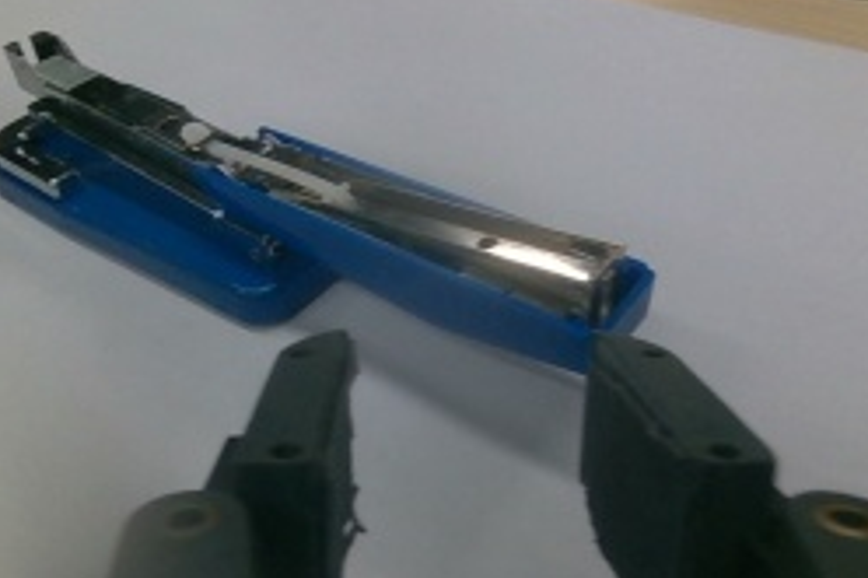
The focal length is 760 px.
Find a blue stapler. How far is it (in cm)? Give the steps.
Location: (246, 215)
Endpoints: (273, 322), (336, 154)
Size in the image = sqrt((336 - 273)^2 + (322 - 154)^2) = 179 px
Real size ≈ 4.4 cm
Distance = focal length * real size / size in the image = 760 * 4.4 / 179 = 18.7 cm
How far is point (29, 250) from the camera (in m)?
0.23
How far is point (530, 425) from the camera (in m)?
0.17
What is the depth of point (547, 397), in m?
0.17
